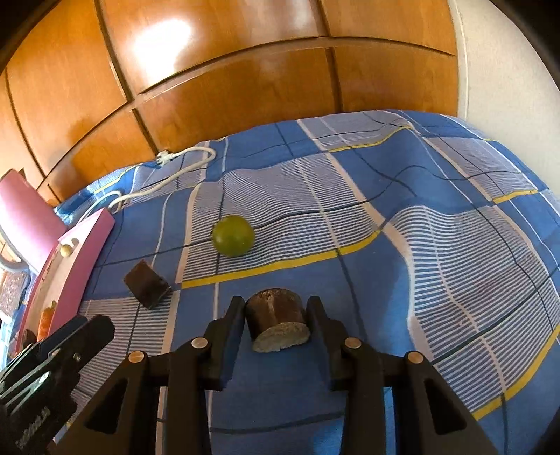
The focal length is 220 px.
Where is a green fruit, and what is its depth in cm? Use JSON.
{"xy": [232, 232], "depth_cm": 15.6}
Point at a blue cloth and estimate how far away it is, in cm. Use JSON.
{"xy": [422, 234], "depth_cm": 12.0}
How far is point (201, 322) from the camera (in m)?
0.135
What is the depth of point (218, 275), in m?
0.161
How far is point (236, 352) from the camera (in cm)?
8.7
